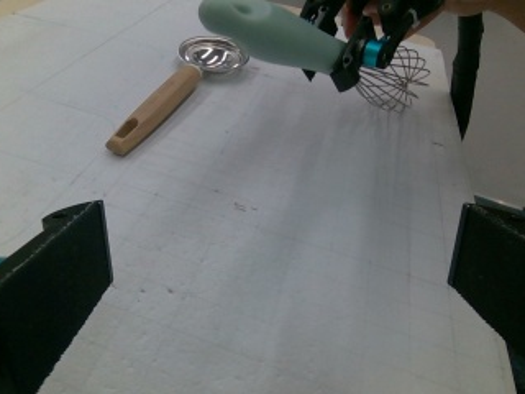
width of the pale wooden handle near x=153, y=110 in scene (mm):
20
